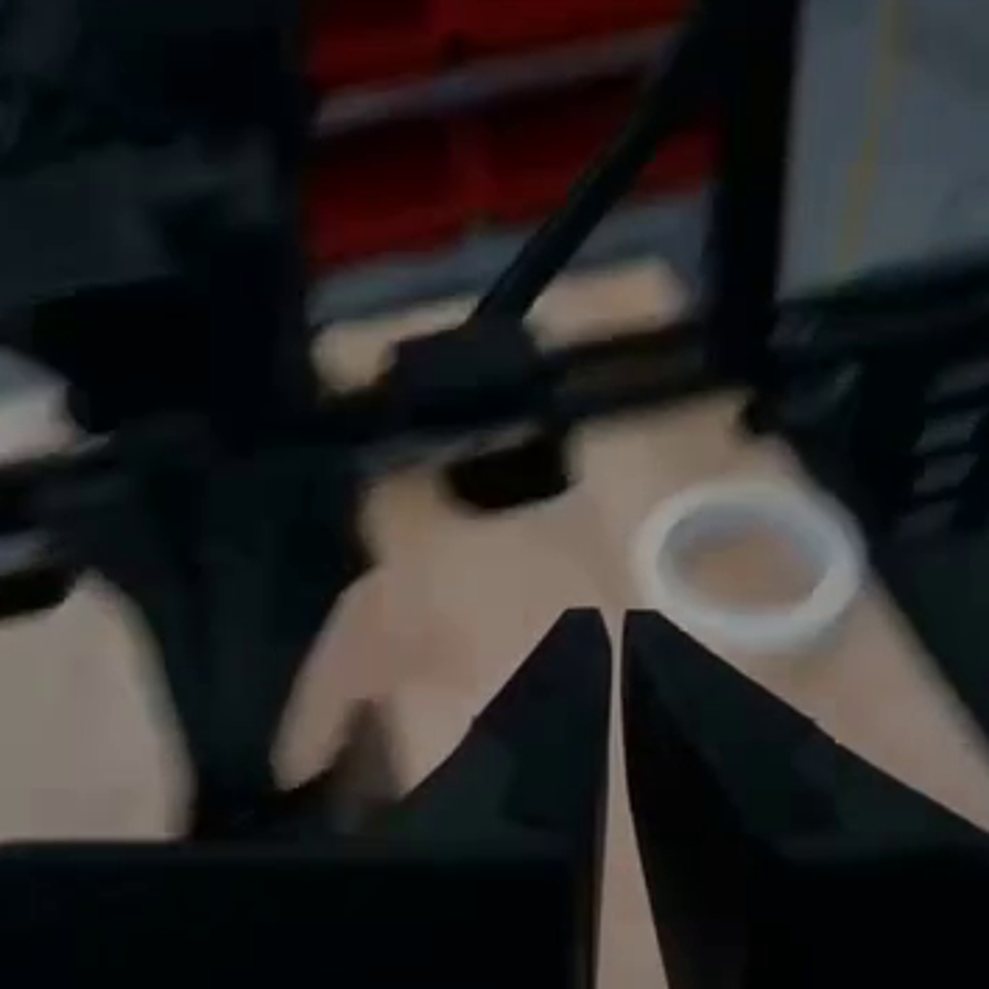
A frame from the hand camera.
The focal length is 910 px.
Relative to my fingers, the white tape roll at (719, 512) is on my right.
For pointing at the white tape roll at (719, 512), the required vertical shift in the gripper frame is down.
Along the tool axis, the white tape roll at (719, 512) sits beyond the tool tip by 37.7 cm.
